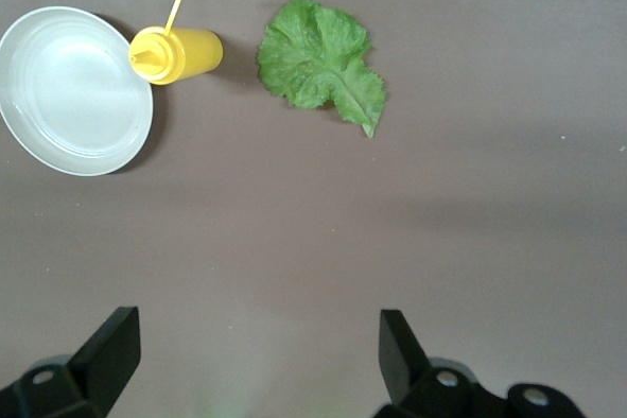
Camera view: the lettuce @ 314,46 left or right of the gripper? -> right
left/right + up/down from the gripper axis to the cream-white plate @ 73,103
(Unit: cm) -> 25.3 to the left / 10.1 up
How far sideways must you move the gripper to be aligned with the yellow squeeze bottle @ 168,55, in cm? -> 8.6 to the left
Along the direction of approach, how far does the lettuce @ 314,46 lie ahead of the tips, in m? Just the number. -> 0.297
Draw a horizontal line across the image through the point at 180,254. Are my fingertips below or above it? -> below
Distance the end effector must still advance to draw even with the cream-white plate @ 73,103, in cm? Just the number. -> 35.7
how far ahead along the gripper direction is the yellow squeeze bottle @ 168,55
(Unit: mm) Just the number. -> 183
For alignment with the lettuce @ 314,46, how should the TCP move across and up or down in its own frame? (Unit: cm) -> 4.0 to the right / 15.9 up
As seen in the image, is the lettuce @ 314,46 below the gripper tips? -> no
